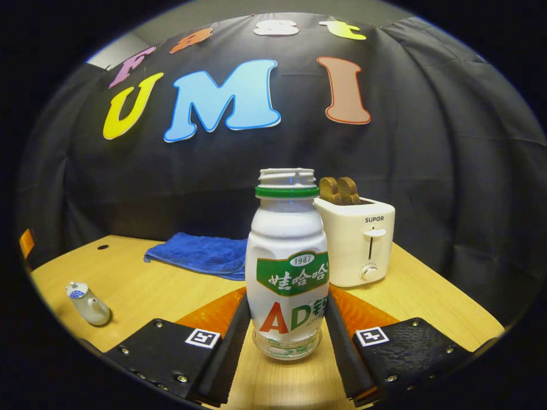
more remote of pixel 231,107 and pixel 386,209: pixel 231,107
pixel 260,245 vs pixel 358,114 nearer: pixel 260,245
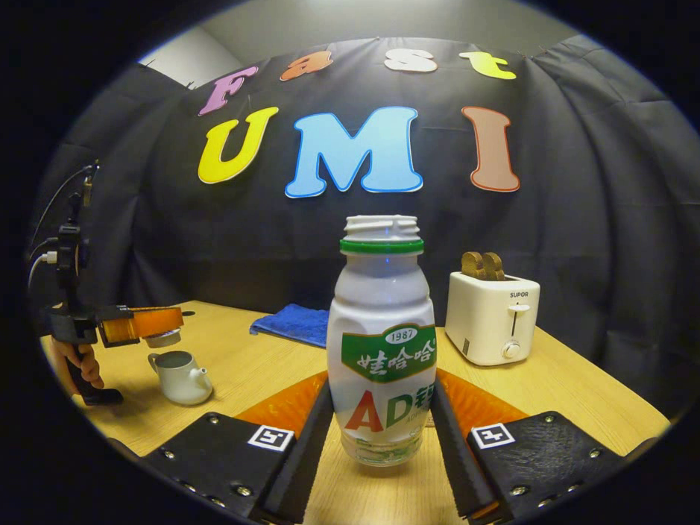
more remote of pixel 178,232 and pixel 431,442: pixel 178,232
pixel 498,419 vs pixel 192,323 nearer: pixel 498,419
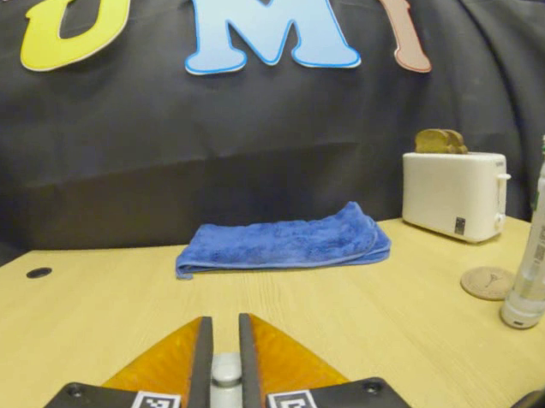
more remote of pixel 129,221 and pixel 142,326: pixel 129,221
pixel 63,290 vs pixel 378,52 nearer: pixel 63,290
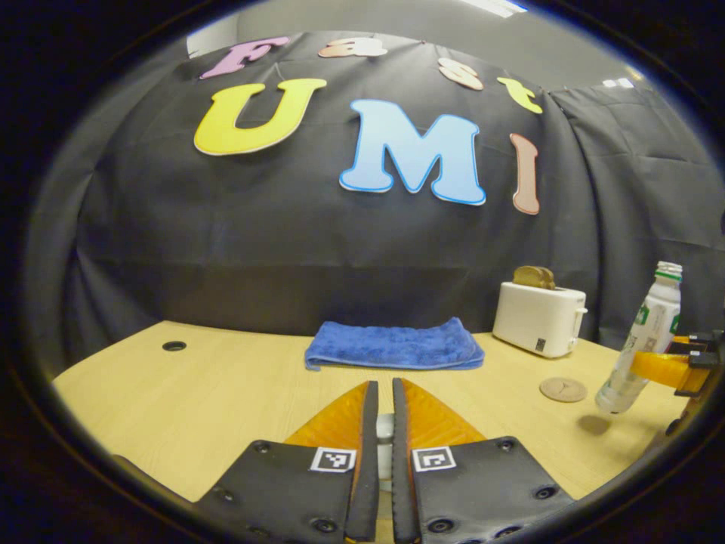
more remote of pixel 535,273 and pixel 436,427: pixel 535,273
